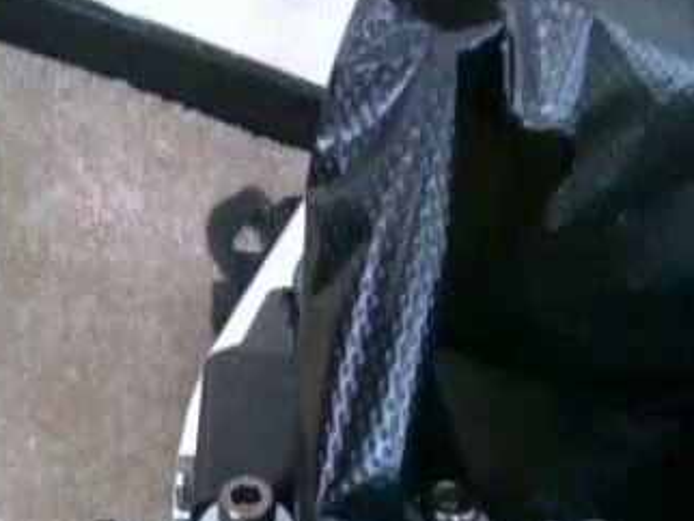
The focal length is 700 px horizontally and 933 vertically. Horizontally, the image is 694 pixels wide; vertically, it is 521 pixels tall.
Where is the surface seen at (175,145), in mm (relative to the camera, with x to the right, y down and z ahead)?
(-132, -67, 529)

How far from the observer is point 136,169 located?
0.507 meters

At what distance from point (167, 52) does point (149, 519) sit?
0.255 m

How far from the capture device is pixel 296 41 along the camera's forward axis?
1.680 ft

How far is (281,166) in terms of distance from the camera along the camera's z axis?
0.564 metres

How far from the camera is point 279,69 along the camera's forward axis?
0.530 meters

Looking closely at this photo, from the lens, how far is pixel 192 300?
486 millimetres

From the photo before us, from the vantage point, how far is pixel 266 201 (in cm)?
54.6

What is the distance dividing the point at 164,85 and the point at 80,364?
183 mm

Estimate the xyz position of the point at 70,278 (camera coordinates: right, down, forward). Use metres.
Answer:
(-0.187, 0.009, 0.451)

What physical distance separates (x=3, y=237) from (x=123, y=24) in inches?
5.69

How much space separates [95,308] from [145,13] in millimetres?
164

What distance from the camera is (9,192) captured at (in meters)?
0.455

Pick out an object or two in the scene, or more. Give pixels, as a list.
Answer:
- bag [593,179]

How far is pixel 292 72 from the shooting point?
0.530 metres
